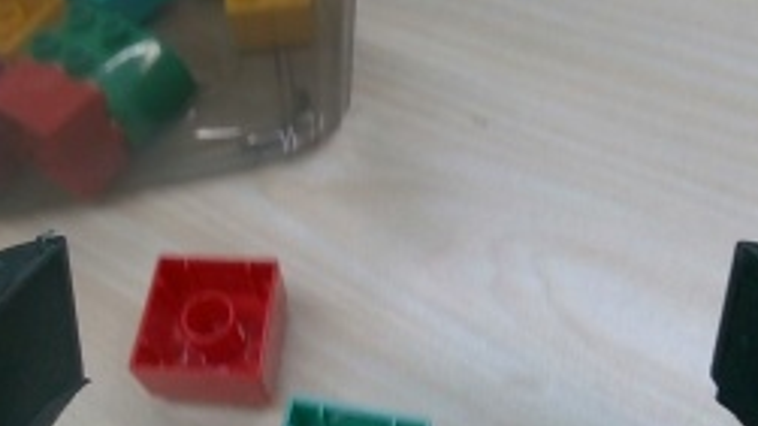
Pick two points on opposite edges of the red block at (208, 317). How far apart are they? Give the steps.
Actual span: about 3.5 cm
Edges: (203, 400), (213, 258)
Span in pixels = sqrt((213 - 203)^2 + (400 - 258)^2) = 142 px
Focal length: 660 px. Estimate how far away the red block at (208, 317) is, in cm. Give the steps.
Depth = focal length * actual span / span in pixels = 660 * 3.5 / 142 = 16.3 cm
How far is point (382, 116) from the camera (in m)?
0.225
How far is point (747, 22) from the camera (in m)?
0.240
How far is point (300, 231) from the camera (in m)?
0.200
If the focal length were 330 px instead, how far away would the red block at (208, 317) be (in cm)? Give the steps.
Depth = focal length * actual span / span in pixels = 330 * 3.5 / 142 = 8.1 cm
